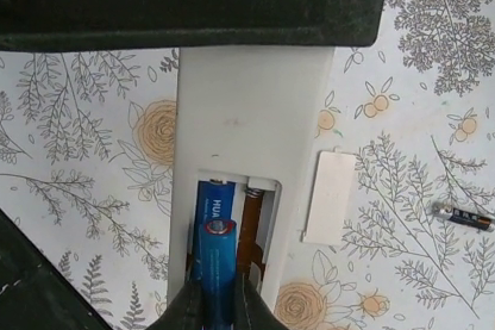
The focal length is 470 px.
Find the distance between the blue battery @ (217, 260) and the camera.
0.134 m
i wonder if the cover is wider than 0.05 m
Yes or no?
No
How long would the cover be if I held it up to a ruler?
0.061 m
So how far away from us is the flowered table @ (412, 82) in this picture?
0.291 m
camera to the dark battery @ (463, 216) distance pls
0.305 m
